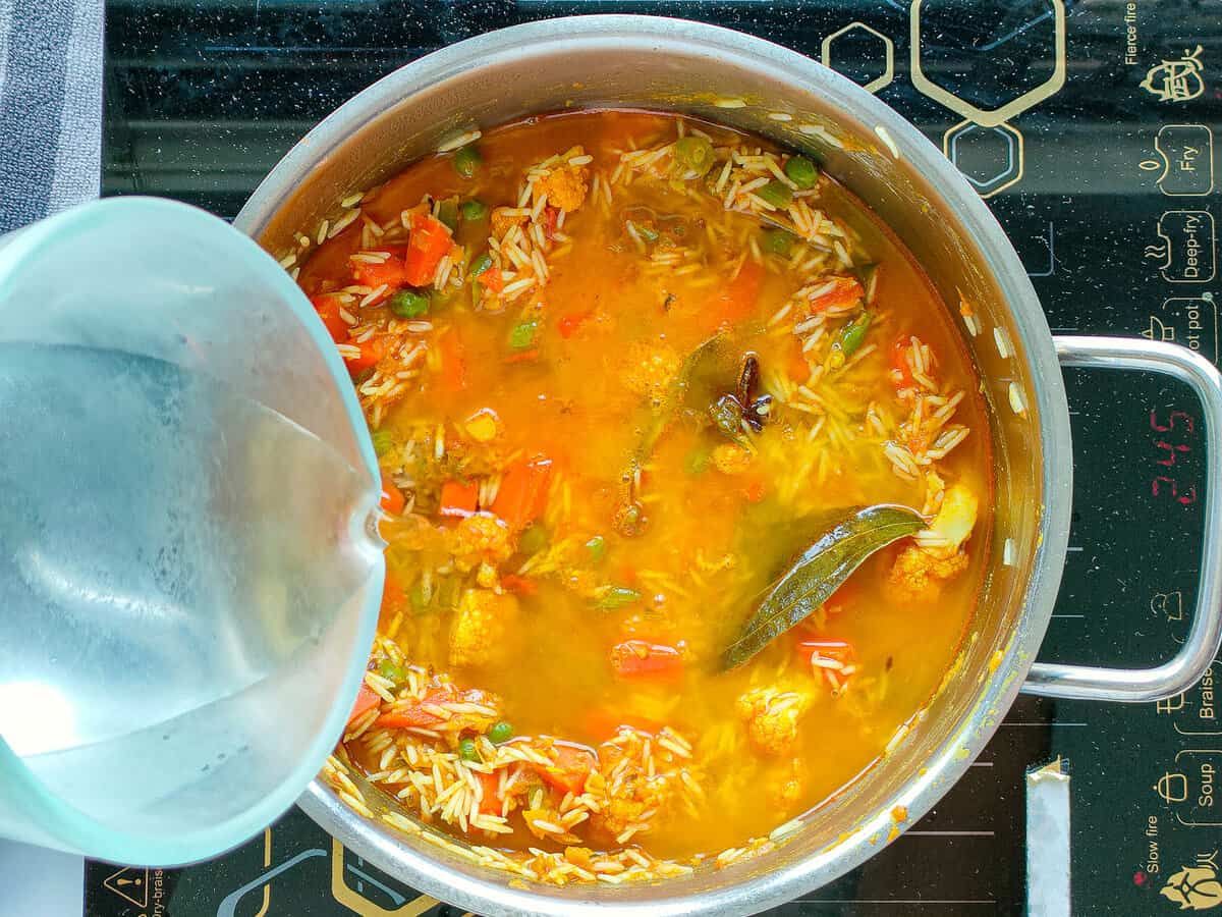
**Question:** Checking: how far is the red bell pepper piece at pixel (646, 659) from the cauliflower floret at pixel (936, 549)? (Unit: cm) Use a full sentence.
**Answer:** The straight-line distance between the red bell pepper piece at pixel (646, 659) and the cauliflower floret at pixel (936, 549) is 8.8 cm.

**Question:** Checking: how far is the bay leaf at pixel (821, 573) from the carrot piece at pixel (415, 711)? (Unit: cm) Use a full sentence.
**Answer:** The straight-line distance between the bay leaf at pixel (821, 573) and the carrot piece at pixel (415, 711) is 12.0 cm.

**Question:** Checking: how far is the spot at pixel (277, 21) from the spot at pixel (672, 769)? (Unit: cm) Use a full sentence.
**Answer:** The straight-line distance between the spot at pixel (277, 21) and the spot at pixel (672, 769) is 24.3 cm.

**Question:** Checking: how far is the spot at pixel (152, 180) from the spot at pixel (445, 167)? (Unit: cm) Use a full sentence.
**Answer:** The straight-line distance between the spot at pixel (152, 180) and the spot at pixel (445, 167) is 8.7 cm.

